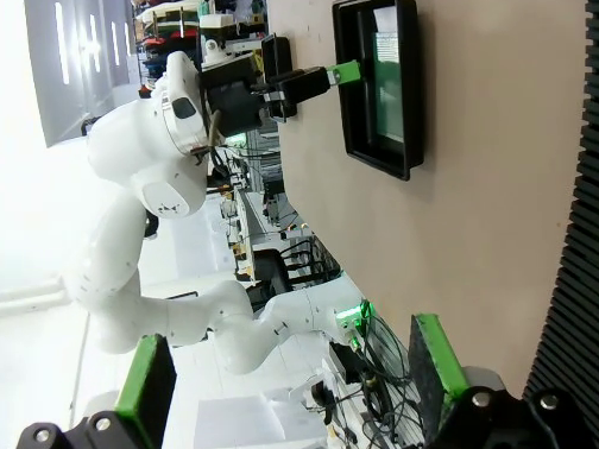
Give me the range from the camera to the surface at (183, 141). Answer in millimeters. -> Around 474 mm.
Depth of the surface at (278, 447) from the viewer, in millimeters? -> Roughly 2733 mm from the viewpoint.
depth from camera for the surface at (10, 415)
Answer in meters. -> Approximately 2.861 m.
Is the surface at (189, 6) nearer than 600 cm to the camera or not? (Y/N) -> Y
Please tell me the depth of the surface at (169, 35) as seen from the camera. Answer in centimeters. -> Roughly 350.0 cm.
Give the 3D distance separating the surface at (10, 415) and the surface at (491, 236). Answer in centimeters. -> That's roughly 401.0 cm.
